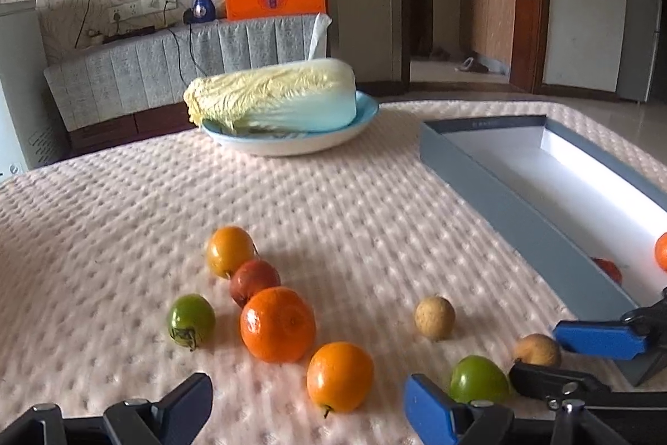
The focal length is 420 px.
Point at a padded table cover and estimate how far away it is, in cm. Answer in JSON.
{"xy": [48, 293], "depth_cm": 27.7}
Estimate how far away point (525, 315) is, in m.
0.23
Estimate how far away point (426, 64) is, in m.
2.70
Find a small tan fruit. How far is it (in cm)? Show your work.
Position in the image: (436, 315)
Opposite edges: (435, 296), (435, 340)
Span in pixels = 340 - 296 = 44 px
Actual span ≈ 2.4 cm
Distance = focal length * actual span / span in pixels = 420 * 2.4 / 44 = 22.9 cm
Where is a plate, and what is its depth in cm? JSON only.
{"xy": [259, 144], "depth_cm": 38.5}
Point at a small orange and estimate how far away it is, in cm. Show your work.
Position in the image: (278, 328)
Opposite edges: (278, 286), (278, 362)
Span in pixels = 362 - 286 = 76 px
Actual span ≈ 3.8 cm
Distance = focal length * actual span / span in pixels = 420 * 3.8 / 76 = 21.0 cm
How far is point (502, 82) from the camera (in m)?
2.39
